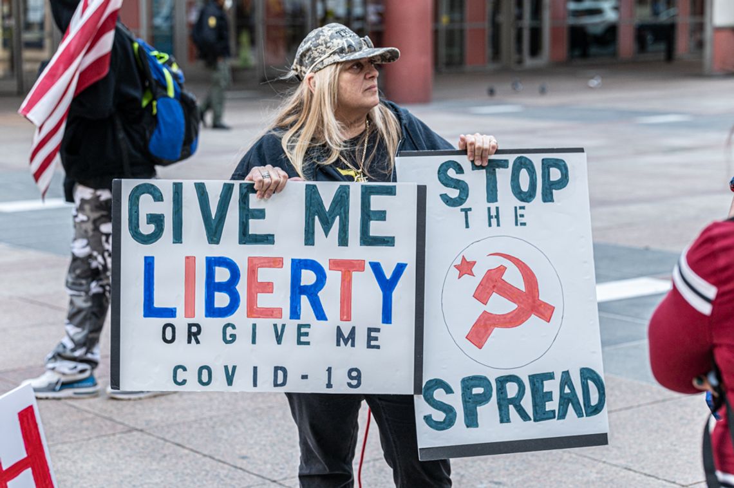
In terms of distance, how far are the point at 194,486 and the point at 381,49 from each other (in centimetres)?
198

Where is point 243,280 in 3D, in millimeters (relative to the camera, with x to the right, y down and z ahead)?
(-345, 102, 3275)

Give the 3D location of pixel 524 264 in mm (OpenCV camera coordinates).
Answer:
(449, 58, 3340)

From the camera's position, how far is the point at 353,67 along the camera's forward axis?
339 centimetres

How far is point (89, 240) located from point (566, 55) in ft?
102

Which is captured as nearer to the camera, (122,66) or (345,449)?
(345,449)

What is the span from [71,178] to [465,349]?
8.98 ft

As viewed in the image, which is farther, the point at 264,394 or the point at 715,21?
the point at 715,21

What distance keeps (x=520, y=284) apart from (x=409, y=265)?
0.33 metres

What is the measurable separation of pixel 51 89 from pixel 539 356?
2.74 m

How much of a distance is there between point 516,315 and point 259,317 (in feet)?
2.38

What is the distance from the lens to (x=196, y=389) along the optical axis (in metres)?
3.31

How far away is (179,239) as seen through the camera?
10.8 ft

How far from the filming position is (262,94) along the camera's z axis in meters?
24.6

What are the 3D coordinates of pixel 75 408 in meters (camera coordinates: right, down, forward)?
(-1.36, 0.77, 5.47)

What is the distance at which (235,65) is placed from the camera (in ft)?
93.8

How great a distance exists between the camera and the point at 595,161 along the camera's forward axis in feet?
46.0

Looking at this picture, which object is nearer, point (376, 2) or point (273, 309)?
point (273, 309)

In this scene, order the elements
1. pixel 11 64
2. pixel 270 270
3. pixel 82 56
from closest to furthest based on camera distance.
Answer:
pixel 270 270 → pixel 82 56 → pixel 11 64

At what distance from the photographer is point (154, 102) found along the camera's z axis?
17.7 feet

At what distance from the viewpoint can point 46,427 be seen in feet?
17.0

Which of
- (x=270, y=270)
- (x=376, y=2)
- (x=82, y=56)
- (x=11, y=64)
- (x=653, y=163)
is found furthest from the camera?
(x=376, y=2)

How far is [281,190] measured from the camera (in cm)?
324
